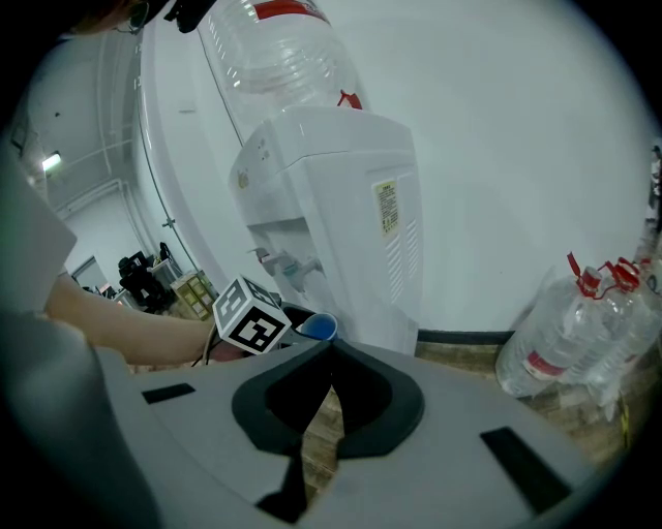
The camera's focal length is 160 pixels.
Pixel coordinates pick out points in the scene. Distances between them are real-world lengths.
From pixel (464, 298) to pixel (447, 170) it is 41.5 centimeters.
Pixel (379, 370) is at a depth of 6.5 centimeters.
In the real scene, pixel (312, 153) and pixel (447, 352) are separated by 90.5 centimeters, point to point.
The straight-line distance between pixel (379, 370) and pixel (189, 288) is 195.0 centimeters.
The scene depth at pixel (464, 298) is 44.1 centimeters.
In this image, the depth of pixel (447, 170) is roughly 30.3 centimeters.
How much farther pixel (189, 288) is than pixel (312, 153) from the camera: 117.6 centimeters.
